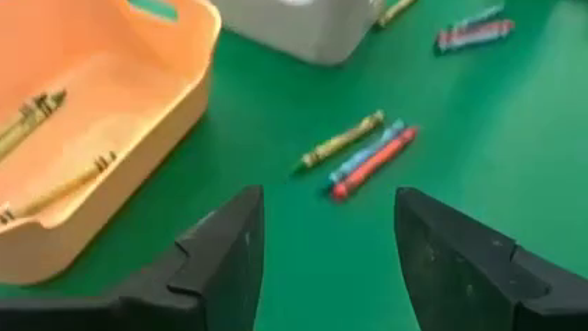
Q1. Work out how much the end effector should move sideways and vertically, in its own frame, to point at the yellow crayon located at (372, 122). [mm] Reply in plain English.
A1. The in-plane displacement from the gripper axis to the yellow crayon located at (372, 122) amounts to 50 mm to the right and 57 mm down.

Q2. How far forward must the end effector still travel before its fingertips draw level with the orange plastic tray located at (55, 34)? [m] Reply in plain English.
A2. The approach-axis offset between the TCP and the orange plastic tray located at (55, 34) is 0.240 m.

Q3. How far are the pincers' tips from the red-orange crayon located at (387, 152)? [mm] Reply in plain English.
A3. The separation between the fingertips and the red-orange crayon located at (387, 152) measures 217 mm.

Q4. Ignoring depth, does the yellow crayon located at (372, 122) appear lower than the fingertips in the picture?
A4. No.

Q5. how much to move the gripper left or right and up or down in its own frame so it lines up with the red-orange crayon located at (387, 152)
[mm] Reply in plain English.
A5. Aligning the claw with the red-orange crayon located at (387, 152) in gripper coordinates takes 58 mm to the right and 70 mm down.

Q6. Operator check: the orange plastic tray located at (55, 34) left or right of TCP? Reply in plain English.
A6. To center on the orange plastic tray located at (55, 34), the arm must translate left.

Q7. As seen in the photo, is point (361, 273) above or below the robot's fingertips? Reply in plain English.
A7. Point (361, 273) appears below the robot's fingertips in the photo.

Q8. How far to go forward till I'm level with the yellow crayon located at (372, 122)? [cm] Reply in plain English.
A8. Projected onto the approach axis, the distance from the fingertips to the yellow crayon located at (372, 122) comes to 22.3 cm.

